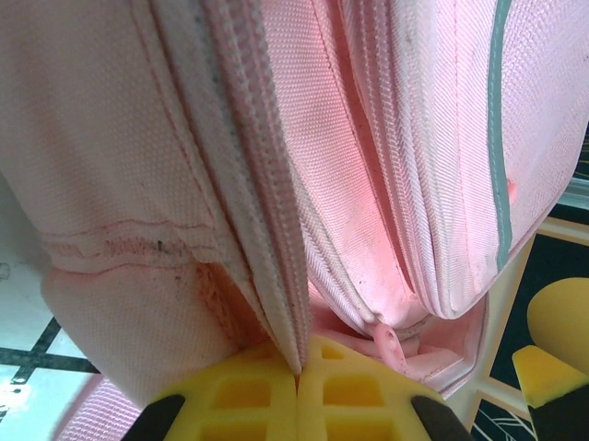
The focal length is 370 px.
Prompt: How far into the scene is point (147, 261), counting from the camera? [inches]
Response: 2.7 in

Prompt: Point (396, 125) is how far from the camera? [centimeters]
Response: 9.2 cm

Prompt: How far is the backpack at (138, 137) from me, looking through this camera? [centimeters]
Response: 5.6 cm

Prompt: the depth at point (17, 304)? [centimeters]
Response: 8.6 cm

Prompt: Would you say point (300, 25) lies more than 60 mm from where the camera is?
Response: Yes

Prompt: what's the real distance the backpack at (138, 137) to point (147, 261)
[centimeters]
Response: 2.5 cm

